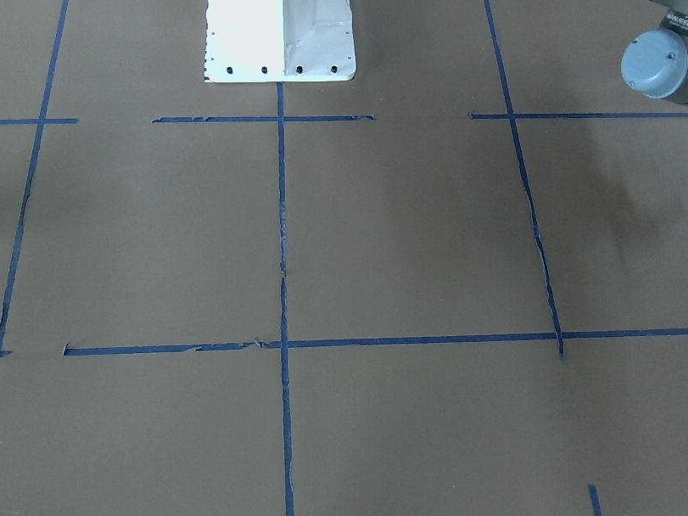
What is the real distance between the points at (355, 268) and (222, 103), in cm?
37.7
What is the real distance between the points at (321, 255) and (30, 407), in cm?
45.3
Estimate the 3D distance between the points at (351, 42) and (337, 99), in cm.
12.5
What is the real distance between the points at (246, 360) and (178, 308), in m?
0.127
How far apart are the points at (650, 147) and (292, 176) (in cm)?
61.8
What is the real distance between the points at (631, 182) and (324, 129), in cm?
51.8
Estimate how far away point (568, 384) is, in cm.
83.0
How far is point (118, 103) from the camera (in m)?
0.997
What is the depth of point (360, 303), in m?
0.870
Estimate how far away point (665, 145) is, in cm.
101.5
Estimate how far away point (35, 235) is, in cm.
88.7
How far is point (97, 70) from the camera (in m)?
1.022
